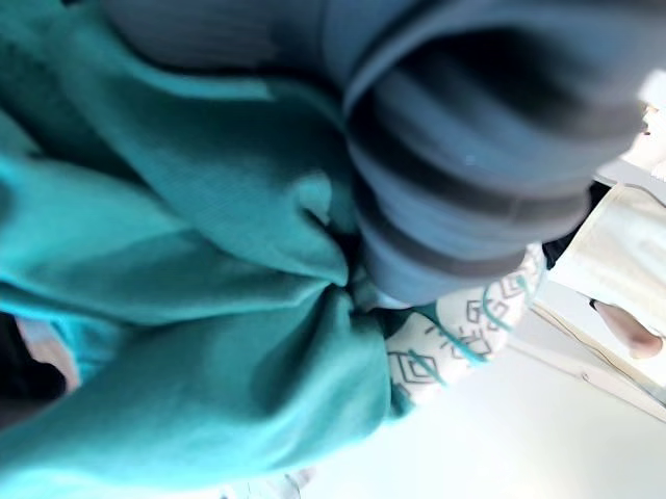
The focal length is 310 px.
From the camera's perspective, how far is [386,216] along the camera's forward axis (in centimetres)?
8.1

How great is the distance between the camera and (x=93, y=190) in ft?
0.256

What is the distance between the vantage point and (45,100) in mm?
80

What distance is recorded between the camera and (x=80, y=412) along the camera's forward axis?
0.085m

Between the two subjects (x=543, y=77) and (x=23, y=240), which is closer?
(x=543, y=77)

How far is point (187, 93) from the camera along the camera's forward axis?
0.078 meters

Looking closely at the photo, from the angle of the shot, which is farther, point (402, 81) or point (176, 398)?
point (176, 398)

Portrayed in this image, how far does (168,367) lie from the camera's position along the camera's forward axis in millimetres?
87

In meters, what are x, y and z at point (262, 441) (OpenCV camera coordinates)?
(-0.024, 0.055, 0.095)

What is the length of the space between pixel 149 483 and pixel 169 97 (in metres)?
0.105

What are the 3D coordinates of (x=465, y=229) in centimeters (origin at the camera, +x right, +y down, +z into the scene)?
(2.9, -0.7, 7.5)

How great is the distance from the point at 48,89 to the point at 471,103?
10.2 centimetres

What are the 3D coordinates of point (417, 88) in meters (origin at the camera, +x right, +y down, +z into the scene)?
(0.015, -0.033, 0.060)

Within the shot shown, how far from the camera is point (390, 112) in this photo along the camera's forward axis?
66 mm

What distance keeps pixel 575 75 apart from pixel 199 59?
0.079 metres

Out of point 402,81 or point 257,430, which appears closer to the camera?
point 402,81

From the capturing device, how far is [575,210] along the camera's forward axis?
3.05 inches

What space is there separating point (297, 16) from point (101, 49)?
4.8cm

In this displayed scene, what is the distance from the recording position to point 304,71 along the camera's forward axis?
77mm

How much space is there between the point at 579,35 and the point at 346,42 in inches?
1.53

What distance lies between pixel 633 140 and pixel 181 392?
12.4cm
